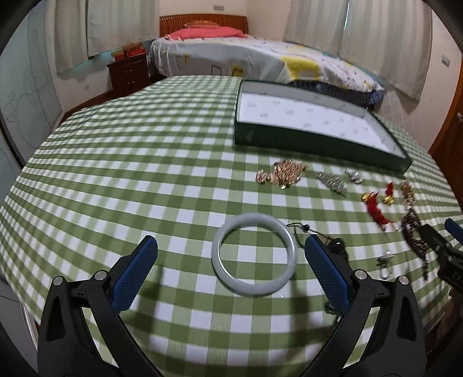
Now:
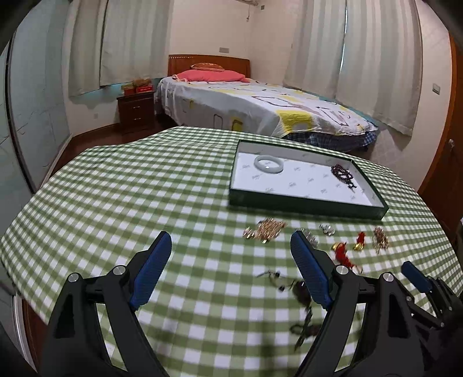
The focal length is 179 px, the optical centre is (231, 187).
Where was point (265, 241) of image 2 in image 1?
[284, 186]
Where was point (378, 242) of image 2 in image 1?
[405, 197]
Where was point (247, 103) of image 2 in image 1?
[247, 50]
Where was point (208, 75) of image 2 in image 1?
[203, 32]
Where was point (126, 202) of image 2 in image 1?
[111, 154]
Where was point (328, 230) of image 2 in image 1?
[354, 177]
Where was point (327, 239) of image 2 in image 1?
[355, 187]
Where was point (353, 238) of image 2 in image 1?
[381, 189]
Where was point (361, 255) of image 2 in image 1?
[391, 210]
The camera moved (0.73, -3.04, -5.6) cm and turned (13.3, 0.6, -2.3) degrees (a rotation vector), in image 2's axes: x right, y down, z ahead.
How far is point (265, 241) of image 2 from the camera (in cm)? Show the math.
In image 1: (284, 186)
Lens distortion: small
With the camera's turn undone = (284, 186) rotated by (-13.3, -0.6, 2.3) degrees = (283, 230)
Shift in x = 283 - 265 = 18 px
Pixels from centre = 283 - 231 = 52 px
Depth = (focal length * move right - pixels from centre * move ahead) / shift = (179 * 0.73 - 52 * (-5.6)) / 18 = (130.67 - (-291.2)) / 18 = 421.87 / 18 = 23.4 cm
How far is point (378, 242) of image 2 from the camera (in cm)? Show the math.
In image 1: (405, 197)
Lens distortion: too large to triangulate
Estimated depth ≈ 23.3 cm
